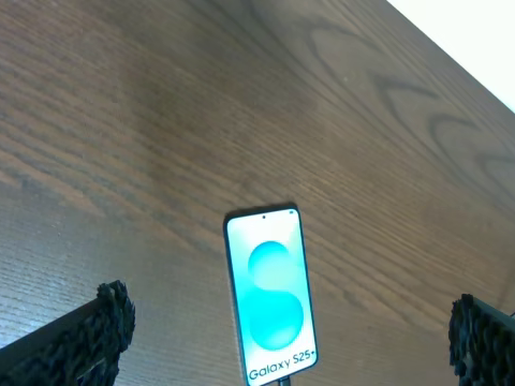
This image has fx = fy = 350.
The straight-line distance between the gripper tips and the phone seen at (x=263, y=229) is 22.9 cm.
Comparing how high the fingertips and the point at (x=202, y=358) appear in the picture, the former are higher.
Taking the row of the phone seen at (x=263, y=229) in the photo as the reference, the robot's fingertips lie below it.
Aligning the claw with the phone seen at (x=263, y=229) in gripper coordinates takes 2.6 cm left and 10.0 cm down.
